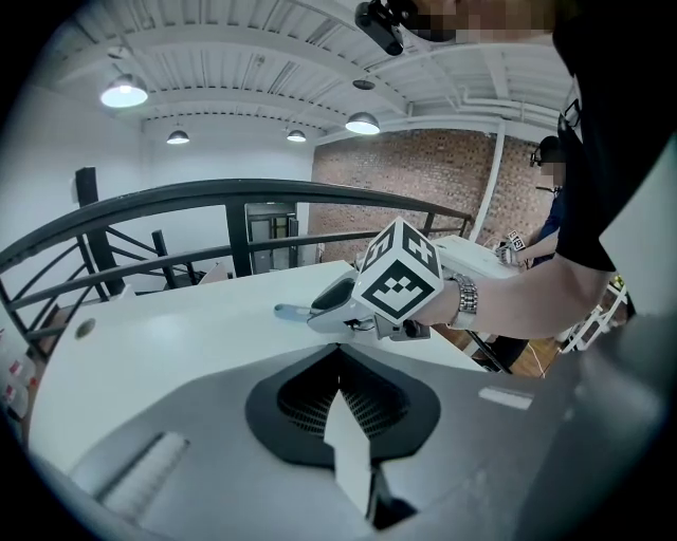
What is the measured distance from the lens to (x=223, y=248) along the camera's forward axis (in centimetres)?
48.4

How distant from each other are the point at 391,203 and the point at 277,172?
5070 mm

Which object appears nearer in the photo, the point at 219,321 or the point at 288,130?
the point at 219,321

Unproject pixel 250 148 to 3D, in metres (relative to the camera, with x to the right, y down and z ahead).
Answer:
(-2.565, -3.475, 3.597)

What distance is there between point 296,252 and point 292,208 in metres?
1.580

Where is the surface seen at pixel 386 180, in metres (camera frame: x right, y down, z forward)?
(1.039, -1.969, 3.195)

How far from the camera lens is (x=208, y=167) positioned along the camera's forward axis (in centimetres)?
316.7

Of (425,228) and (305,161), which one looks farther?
(305,161)

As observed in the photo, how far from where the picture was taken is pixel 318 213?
538.7 cm

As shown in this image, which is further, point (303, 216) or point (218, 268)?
point (303, 216)

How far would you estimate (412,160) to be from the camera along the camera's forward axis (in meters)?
2.624

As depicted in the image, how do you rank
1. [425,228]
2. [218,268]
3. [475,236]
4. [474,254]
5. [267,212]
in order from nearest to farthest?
[474,254] < [425,228] < [475,236] < [218,268] < [267,212]

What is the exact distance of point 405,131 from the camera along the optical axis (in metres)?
2.513

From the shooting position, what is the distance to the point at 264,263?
17.483ft

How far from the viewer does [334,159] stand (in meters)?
4.247

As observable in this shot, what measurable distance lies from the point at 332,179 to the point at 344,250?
226.4 cm

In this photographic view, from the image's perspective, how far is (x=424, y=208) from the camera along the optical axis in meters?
1.068

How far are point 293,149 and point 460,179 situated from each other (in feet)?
15.688

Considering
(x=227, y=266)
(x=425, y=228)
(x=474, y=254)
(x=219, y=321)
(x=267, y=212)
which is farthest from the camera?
(x=267, y=212)

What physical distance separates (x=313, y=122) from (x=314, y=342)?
585.8cm

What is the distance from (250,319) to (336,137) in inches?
212.22

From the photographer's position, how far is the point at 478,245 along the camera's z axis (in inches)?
43.52

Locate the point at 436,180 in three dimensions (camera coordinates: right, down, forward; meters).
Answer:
(1.737, -1.601, 2.401)
